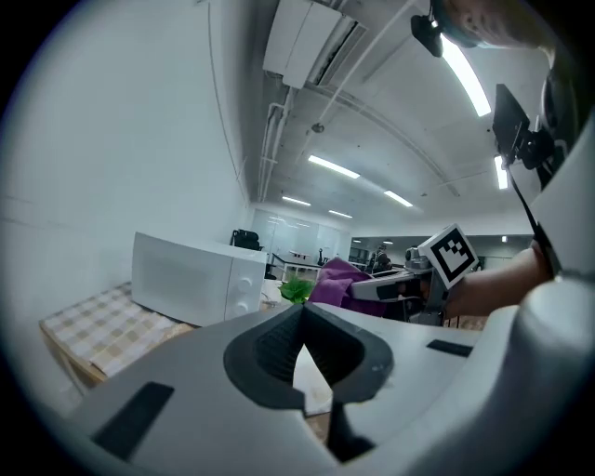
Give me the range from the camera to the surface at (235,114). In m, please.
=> 1.32 m
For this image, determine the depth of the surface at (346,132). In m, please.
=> 2.58 m
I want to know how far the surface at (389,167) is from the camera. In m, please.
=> 3.22 m
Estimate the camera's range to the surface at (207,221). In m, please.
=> 1.62 m
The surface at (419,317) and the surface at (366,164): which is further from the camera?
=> the surface at (366,164)
